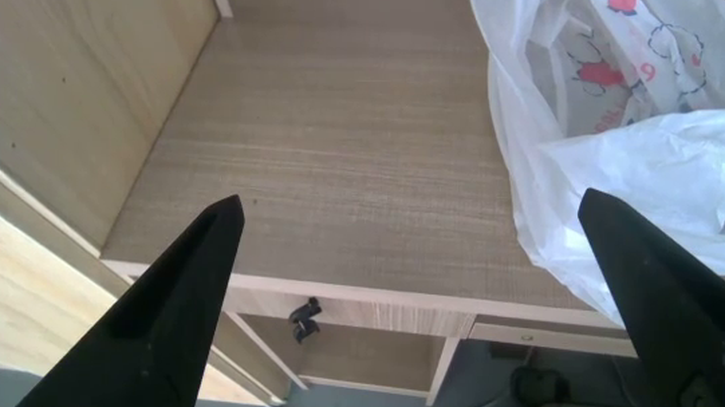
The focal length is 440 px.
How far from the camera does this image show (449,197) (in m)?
0.364

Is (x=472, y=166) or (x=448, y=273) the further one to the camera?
(x=472, y=166)

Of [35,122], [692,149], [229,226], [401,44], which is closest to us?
[229,226]

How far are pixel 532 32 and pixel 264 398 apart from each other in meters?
0.737

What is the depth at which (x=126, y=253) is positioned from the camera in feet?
1.153

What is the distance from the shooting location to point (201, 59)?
47.7 centimetres

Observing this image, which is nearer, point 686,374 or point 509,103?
point 686,374

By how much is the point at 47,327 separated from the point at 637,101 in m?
0.660

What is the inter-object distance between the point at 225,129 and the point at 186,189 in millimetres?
72

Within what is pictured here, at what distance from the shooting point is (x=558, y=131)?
0.266 meters

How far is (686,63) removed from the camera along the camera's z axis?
14.44 inches

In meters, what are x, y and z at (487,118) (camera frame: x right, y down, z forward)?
(0.115, -0.078, 0.412)

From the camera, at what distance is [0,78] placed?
26.6 cm

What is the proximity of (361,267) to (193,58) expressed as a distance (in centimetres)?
30.1

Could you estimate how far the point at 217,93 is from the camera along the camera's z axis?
448mm

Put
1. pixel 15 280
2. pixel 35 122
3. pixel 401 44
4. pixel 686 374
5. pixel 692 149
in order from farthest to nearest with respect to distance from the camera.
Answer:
pixel 401 44, pixel 15 280, pixel 35 122, pixel 692 149, pixel 686 374

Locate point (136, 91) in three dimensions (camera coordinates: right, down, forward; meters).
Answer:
(-0.195, -0.096, 0.387)

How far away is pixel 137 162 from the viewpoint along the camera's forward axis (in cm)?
39.3

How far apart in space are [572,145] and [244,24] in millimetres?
401

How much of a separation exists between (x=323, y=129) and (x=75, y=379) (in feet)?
1.168

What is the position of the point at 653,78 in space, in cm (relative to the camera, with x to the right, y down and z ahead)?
(25.5, -11.0, 39.0)

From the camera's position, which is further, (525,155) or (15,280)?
(15,280)

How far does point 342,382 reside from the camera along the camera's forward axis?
82.8cm
